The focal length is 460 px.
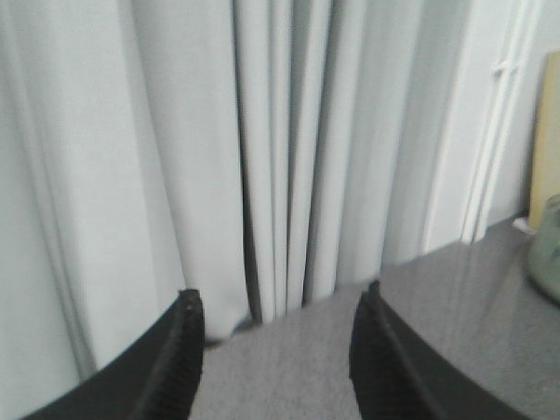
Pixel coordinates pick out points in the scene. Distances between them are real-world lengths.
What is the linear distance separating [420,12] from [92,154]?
502mm

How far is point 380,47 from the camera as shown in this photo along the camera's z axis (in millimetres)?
667

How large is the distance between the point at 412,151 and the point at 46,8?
60.2 centimetres

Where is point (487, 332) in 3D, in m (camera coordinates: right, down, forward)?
(0.310, 0.182, 0.696)

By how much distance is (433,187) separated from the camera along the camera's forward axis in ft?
2.851

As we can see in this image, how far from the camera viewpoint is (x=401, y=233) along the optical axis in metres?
0.870

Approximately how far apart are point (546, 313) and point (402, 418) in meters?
0.791

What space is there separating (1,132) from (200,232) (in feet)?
0.856

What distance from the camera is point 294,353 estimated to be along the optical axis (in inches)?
24.80

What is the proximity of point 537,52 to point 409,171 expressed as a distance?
367 mm

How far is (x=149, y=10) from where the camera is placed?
46.8cm

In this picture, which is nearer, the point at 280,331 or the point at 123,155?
the point at 123,155

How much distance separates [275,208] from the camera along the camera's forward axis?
644 mm

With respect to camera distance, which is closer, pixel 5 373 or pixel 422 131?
pixel 5 373

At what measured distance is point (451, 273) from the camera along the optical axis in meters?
0.853

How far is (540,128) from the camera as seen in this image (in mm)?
978

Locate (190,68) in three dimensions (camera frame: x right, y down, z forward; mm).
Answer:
(-101, -160, 514)

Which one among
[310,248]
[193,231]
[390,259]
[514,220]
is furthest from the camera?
[514,220]

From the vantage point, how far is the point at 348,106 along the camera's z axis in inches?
25.75

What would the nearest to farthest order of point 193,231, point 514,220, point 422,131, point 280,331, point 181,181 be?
1. point 181,181
2. point 193,231
3. point 280,331
4. point 422,131
5. point 514,220

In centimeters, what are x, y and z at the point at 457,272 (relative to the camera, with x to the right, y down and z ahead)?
(32.8, 11.5, 85.7)

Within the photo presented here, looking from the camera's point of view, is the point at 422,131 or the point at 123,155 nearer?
the point at 123,155

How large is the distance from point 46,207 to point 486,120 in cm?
77.2
